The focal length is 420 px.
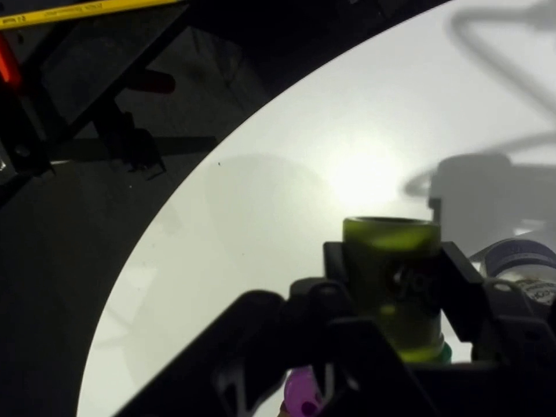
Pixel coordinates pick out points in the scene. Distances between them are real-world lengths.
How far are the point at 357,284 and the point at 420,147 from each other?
14.4cm

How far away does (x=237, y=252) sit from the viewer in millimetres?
330

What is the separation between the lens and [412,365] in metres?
0.10

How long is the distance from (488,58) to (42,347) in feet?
6.10

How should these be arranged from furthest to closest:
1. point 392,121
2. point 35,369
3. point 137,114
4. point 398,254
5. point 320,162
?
point 35,369 > point 137,114 > point 320,162 > point 392,121 > point 398,254

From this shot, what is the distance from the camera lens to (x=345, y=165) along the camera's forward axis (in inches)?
11.12

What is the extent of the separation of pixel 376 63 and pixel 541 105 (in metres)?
0.10

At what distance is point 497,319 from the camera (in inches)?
3.91

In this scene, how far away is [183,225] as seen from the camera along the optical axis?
0.35 metres

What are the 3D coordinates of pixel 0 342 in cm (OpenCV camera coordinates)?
(-107.1, 52.2, 175.0)

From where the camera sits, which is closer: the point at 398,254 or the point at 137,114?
the point at 398,254

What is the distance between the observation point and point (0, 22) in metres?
0.30

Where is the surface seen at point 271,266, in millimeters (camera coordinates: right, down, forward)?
(-5, 43, 320)

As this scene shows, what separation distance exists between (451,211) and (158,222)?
0.751 feet

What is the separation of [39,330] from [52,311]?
0.372 feet

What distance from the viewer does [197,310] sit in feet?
1.17

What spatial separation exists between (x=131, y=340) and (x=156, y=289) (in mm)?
61

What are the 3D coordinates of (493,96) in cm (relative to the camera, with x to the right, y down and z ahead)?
(12.5, -6.5, 23.8)

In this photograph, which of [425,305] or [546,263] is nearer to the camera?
[425,305]

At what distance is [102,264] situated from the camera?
1491 mm

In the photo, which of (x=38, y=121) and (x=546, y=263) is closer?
(x=546, y=263)

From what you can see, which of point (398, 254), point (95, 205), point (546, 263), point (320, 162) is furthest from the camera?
point (95, 205)

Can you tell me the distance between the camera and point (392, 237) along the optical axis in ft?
0.48
